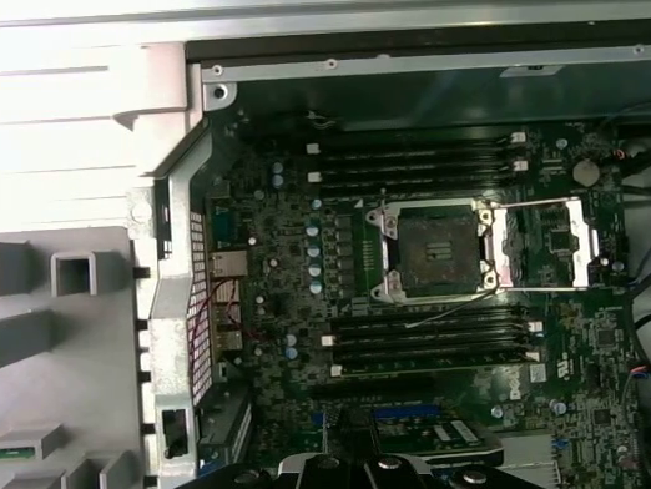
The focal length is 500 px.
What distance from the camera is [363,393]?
0.360 m

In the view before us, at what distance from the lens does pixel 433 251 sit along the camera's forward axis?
36.3cm

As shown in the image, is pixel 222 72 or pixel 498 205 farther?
pixel 498 205

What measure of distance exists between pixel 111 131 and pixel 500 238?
304 mm

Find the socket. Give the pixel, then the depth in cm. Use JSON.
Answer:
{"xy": [435, 252], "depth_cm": 36.3}

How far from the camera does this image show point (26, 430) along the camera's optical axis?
36.3 cm

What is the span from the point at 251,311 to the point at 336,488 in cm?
26.4

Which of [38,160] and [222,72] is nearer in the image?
[222,72]

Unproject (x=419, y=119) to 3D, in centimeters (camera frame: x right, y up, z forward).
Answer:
(6.6, 8.8, 34.5)

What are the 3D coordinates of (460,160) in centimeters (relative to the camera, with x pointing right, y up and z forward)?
(9.9, 6.2, 36.3)

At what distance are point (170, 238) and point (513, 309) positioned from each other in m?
0.254

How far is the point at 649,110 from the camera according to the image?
35.7 centimetres

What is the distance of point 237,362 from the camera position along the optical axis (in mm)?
347

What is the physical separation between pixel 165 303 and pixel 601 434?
334 mm

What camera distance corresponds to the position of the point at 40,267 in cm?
36.9

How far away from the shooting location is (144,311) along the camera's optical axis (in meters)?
0.377

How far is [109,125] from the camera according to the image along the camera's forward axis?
37.8 centimetres

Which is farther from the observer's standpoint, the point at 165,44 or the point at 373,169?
the point at 373,169
